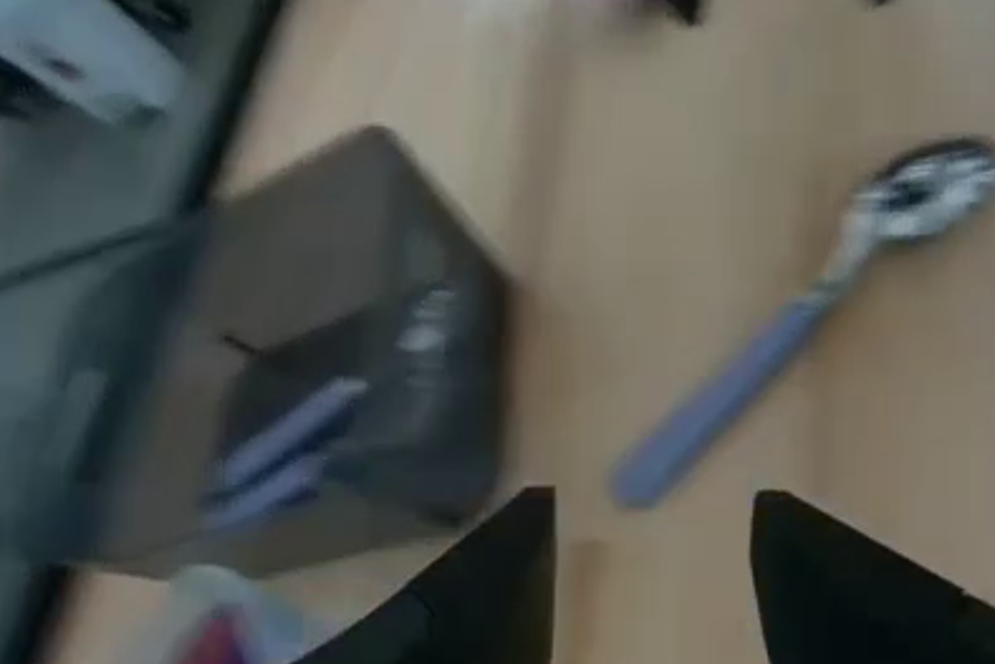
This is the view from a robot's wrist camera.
| finger-to-lavender handle at pixel (655, 463) gap | 16 cm. |
